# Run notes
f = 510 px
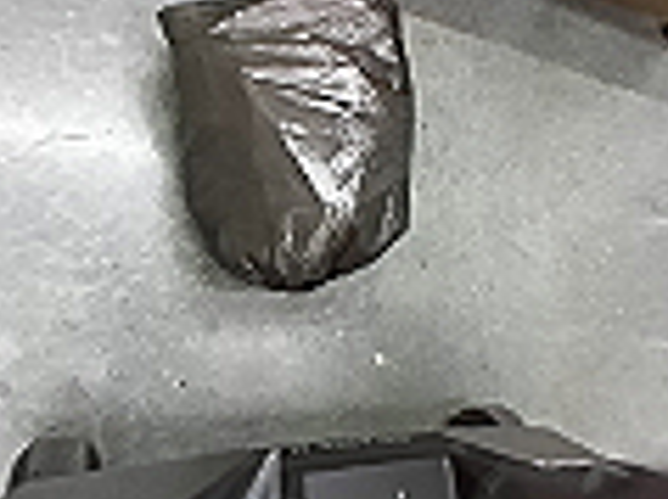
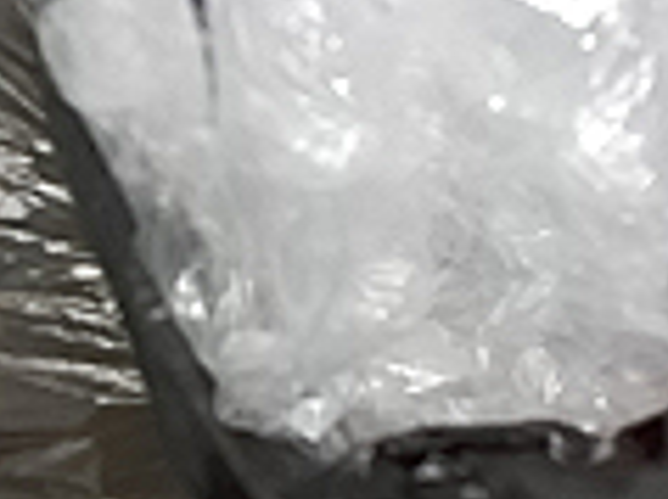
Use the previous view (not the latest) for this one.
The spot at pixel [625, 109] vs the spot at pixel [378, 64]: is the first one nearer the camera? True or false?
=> false
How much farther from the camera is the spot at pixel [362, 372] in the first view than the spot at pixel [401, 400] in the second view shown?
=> 64.2 cm
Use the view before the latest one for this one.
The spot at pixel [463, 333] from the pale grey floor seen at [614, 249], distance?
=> approx. 46.1 cm
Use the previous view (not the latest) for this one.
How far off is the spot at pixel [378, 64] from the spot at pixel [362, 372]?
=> approx. 45.2 cm
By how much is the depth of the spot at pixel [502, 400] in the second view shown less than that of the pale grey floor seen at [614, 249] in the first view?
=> 93.9 cm
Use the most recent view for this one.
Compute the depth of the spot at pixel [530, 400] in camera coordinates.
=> approx. 14.4 cm
